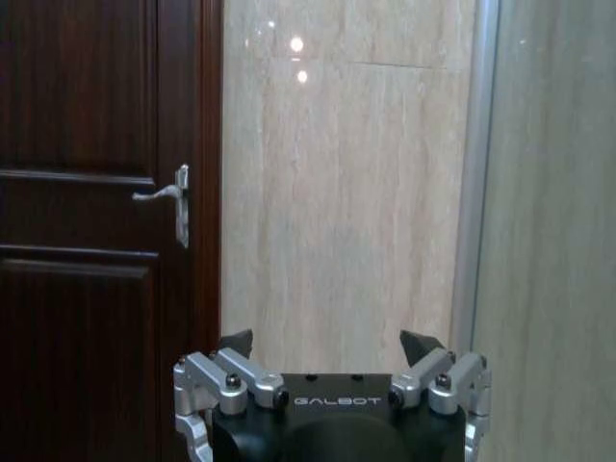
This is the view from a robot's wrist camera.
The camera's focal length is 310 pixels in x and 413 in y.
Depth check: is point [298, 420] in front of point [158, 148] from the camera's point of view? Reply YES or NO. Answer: YES
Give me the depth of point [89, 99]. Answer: roughly 728 mm
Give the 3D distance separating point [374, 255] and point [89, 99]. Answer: roughly 717 mm
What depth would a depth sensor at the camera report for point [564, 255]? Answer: roughly 426 mm
